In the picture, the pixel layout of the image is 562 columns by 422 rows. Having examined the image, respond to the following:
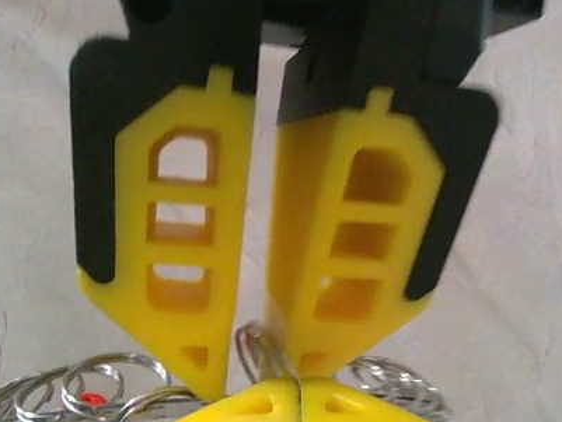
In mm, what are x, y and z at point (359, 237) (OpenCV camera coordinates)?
(14, 5, 97)

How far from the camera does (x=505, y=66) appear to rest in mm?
512

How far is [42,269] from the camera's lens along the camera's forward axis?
0.963 ft

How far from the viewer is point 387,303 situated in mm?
98

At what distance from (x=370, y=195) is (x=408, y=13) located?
0.100ft

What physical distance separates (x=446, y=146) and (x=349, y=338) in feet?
0.127

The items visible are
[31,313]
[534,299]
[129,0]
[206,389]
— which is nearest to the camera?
[129,0]

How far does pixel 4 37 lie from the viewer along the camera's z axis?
340 millimetres

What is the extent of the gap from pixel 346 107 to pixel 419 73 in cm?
1.2

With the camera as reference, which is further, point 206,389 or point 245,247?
point 245,247

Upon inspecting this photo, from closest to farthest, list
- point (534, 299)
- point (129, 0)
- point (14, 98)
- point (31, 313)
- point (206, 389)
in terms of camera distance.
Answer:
point (129, 0) < point (206, 389) < point (31, 313) < point (14, 98) < point (534, 299)

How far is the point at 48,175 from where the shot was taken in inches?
12.40

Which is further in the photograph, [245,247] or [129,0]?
[245,247]

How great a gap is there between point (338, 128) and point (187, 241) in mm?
31

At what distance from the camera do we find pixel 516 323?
15.46 inches

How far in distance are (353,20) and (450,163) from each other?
27 millimetres

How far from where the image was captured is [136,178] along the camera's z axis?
0.083 m

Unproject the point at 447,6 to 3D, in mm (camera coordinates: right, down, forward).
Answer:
(24, -30, 79)

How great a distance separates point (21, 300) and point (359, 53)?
0.260m

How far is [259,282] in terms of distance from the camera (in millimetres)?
334

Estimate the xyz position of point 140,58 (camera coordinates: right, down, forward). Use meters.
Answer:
(-0.019, -0.021, 0.077)

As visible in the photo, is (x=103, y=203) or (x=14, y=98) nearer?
(x=103, y=203)

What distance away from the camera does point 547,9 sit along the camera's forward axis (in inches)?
22.86
